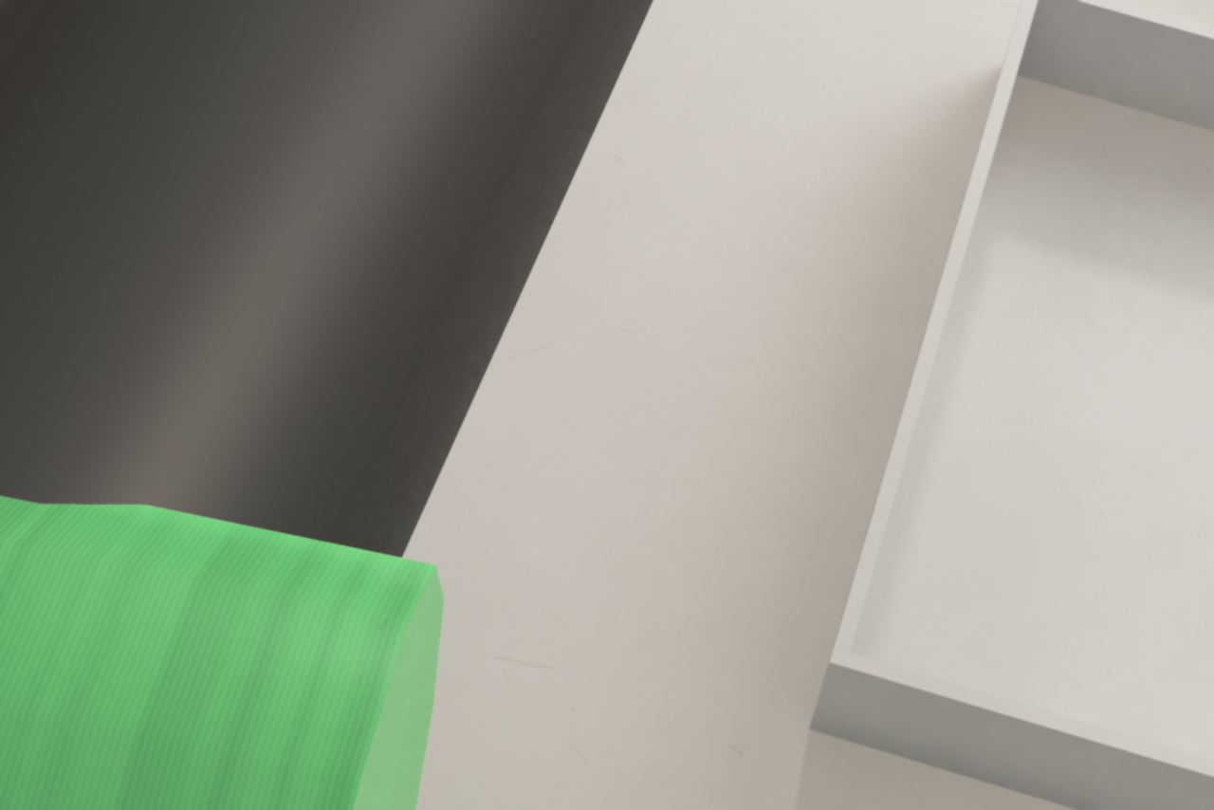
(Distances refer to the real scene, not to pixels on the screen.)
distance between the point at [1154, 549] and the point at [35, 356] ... 0.61 m
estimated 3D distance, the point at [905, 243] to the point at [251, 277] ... 0.61 m
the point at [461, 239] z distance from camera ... 0.38 m
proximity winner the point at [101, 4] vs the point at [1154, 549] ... The point at [101, 4]
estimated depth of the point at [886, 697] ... 0.85 m
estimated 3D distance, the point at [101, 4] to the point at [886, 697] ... 0.51 m
